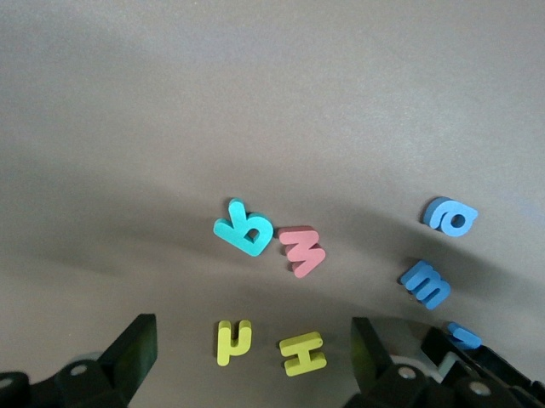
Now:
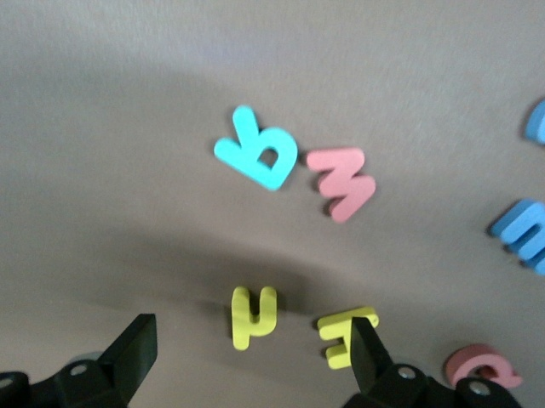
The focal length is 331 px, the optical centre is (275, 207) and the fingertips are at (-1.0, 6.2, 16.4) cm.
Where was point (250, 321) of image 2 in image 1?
[231, 344]
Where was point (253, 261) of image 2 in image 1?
[235, 302]
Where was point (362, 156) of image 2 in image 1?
[317, 235]
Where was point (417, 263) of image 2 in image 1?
[351, 302]
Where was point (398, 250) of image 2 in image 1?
[338, 294]
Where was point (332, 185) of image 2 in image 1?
[296, 254]
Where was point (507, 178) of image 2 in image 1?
[411, 247]
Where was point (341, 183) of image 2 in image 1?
[302, 252]
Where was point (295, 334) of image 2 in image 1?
[263, 353]
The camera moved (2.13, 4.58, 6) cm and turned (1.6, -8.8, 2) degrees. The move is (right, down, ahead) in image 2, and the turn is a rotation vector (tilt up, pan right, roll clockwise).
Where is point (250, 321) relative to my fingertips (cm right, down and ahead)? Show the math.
In image 1: (231, 344)
Lens distortion: small
With the camera's turn undone = (231, 344) rotated by (-1.6, 8.8, -2) degrees = (287, 354)
Disparity in x = 287 - 250 = 37 px
Pixels from centre = 287 - 275 = 12 px
Depth = (focal length · move right - pixels from centre · move ahead) / disparity = (331 · 2.13 - 12 · 6) / 37 = (705.03 - 72) / 37 = 633.03 / 37 = 17.1 cm
Right of the camera = (x - centre x) · depth / focal length = (250 - 275) · 17.1 / 331 = -1.3 cm
Down from the camera = (y - centre y) · depth / focal length = (321 - 207) · 17.1 / 331 = 5.9 cm
Offset = (right, down, depth) - fingertips = (-1.3, 5.9, 17.1) - (-1.0, 6.2, 16.4) = (-0.3, -0.3, 0.7) cm
Is that point where the fingertips would close? maybe
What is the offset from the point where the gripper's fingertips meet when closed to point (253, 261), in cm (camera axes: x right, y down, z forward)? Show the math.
In image 1: (235, 302)
Lens distortion: small
With the camera's turn undone = (235, 302) rotated by (-1.6, 8.8, -2) degrees = (289, 312)
Disparity in y = 312 - 261 = 51 px
Pixels from centre = 312 - 207 = 105 px
Depth = (focal length · move down - pixels from centre · move ahead) / disparity = (331 · 4.58 - 105 · 6) / 51 = (1515.98 - 630) / 51 = 885.98 / 51 = 17.4 cm
Right of the camera = (x - centre x) · depth / focal length = (253 - 275) · 17.4 / 331 = -1.2 cm
Down from the camera = (y - centre y) · depth / focal length = (261 - 207) · 17.4 / 331 = 2.8 cm
Offset = (right, down, depth) - fingertips = (-1.2, 2.8, 17.4) - (-1.0, 6.2, 16.4) = (-0.2, -3.4, 1.0) cm
Is that point where the fingertips would close? no
